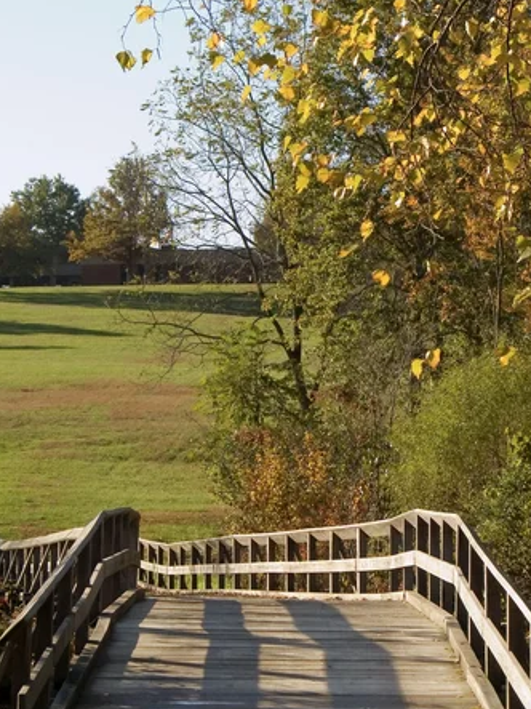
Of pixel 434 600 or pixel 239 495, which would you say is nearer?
pixel 434 600

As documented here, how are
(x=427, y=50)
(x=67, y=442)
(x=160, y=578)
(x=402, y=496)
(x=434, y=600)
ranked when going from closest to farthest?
1. (x=427, y=50)
2. (x=434, y=600)
3. (x=402, y=496)
4. (x=160, y=578)
5. (x=67, y=442)

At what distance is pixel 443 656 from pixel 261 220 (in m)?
28.4

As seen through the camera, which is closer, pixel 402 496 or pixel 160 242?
pixel 402 496

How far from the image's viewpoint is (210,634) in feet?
38.9

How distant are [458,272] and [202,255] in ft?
32.9

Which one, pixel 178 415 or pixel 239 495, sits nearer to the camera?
pixel 239 495

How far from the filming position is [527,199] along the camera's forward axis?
2286cm

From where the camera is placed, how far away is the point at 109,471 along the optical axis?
48.4 metres

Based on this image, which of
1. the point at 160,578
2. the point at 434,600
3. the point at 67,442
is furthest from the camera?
the point at 67,442

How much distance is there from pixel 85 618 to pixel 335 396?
19.5 metres

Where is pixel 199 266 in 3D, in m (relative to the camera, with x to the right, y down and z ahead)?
(-1.78, -2.36, 39.02)

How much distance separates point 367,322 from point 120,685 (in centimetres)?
2316

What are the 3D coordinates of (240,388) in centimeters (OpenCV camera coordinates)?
(-60, 81, 3495)

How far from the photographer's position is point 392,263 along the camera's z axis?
31.2 metres

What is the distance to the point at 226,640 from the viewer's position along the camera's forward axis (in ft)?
37.7

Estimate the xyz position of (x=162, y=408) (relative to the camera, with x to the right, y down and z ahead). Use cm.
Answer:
(-431, 227, 6062)

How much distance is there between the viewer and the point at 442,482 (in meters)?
19.0

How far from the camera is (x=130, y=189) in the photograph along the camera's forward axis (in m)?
74.1

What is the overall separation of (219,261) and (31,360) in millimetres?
35816

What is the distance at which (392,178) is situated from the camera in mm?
8388

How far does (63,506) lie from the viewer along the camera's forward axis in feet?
136

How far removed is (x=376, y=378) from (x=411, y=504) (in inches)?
366
